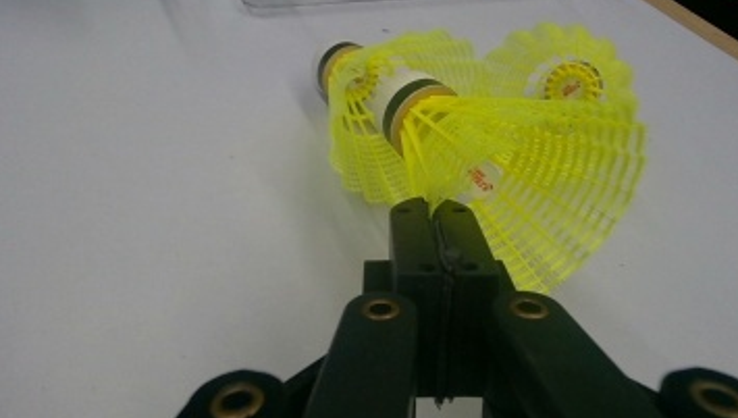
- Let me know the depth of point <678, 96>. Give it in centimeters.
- ~26.5 cm
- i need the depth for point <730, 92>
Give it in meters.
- ~0.279 m
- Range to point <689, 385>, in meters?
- ~0.054 m
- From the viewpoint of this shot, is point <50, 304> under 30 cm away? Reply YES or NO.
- YES
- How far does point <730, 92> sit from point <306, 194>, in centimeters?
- ~28.7 cm
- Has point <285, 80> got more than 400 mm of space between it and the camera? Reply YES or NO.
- NO
